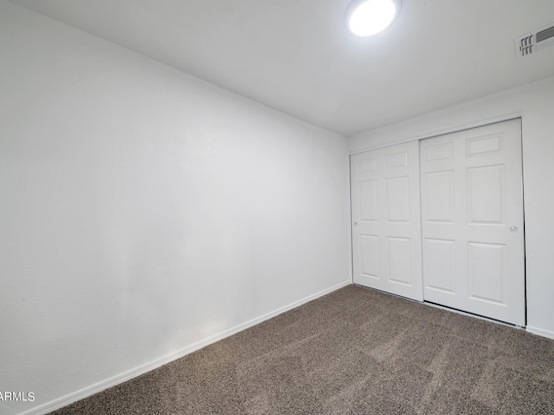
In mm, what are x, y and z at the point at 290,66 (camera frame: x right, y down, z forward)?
(110, -1175, 1812)

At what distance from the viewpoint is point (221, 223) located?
210cm

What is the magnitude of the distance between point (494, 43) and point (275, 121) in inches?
74.4

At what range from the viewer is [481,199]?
2.37 metres

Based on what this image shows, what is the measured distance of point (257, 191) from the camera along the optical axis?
2384mm

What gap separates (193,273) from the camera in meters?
1.91

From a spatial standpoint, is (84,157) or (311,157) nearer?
(84,157)

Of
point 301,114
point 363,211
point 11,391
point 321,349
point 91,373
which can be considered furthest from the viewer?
point 363,211

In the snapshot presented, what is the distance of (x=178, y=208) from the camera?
6.07 ft

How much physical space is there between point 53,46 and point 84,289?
61.9 inches

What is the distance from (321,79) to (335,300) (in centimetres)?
261

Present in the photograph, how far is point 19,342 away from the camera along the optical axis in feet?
4.12

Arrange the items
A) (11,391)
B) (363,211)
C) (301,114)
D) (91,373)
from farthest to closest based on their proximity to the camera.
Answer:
1. (363,211)
2. (301,114)
3. (91,373)
4. (11,391)

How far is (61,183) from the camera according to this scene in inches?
54.5

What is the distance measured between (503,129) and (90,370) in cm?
414

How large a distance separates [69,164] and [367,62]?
2.28 metres

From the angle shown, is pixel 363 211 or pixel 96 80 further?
pixel 363 211

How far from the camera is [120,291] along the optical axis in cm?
156

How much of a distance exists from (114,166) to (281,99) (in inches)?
66.8

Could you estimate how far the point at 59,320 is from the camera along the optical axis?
53.7 inches

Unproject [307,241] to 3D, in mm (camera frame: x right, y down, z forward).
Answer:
(410, 450, 2896)

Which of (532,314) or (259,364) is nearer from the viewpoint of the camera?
(259,364)

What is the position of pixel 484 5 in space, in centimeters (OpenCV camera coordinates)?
(121, -119, 127)
